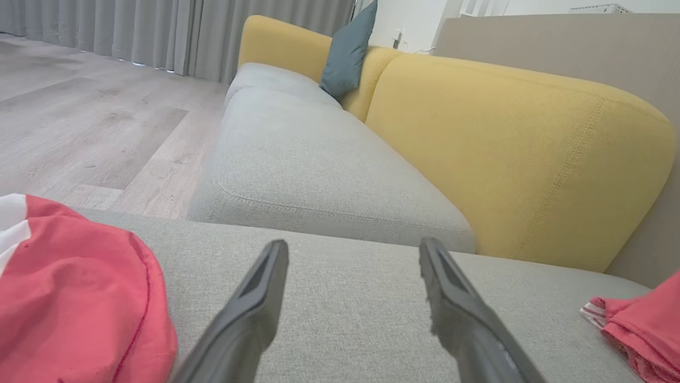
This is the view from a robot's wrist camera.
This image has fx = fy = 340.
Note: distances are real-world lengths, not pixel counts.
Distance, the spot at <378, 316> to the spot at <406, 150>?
About 937 millimetres
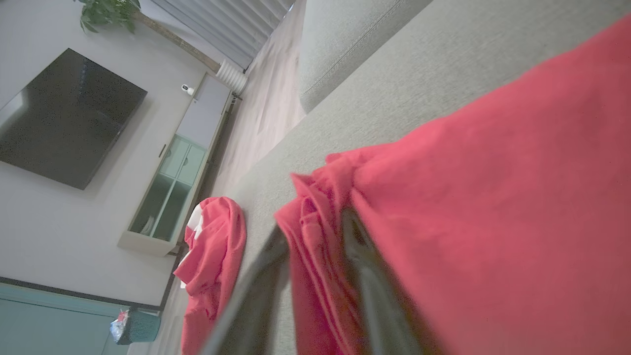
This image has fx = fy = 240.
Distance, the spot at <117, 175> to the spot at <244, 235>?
About 2415 millimetres
